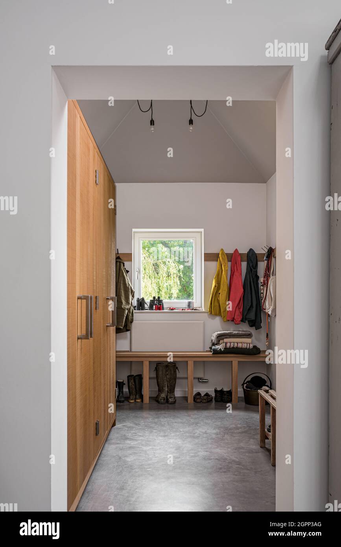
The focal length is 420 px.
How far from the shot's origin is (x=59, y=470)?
1.66 meters

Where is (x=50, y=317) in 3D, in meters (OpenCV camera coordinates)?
(-0.43, 0.16, 1.54)

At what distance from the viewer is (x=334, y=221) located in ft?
4.98

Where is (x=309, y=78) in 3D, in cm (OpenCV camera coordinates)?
(52, -73, 158)

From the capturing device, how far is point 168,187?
17.3 ft

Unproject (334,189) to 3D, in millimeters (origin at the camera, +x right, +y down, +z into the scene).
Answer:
(591, -304, 1527)

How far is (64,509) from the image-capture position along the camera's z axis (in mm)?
1740

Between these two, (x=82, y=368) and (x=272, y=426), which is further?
(x=272, y=426)

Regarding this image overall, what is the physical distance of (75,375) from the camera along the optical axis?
2.29 metres

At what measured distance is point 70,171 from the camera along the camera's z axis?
84.8 inches

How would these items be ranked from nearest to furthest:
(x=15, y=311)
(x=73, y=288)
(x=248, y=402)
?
(x=15, y=311) → (x=73, y=288) → (x=248, y=402)

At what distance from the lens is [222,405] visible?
4816 millimetres

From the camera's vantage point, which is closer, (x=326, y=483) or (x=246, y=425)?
(x=326, y=483)

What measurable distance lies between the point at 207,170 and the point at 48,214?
3869 millimetres

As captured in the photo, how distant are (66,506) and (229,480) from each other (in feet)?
4.47

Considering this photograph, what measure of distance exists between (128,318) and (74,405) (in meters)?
2.63

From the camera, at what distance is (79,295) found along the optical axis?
2338 millimetres

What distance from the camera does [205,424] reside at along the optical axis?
4.11 metres

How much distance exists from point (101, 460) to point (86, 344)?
1134 millimetres

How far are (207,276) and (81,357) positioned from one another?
3063mm

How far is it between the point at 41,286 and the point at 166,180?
3.93m

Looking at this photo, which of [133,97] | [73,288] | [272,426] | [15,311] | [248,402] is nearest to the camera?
[15,311]

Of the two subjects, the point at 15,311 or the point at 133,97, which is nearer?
the point at 15,311
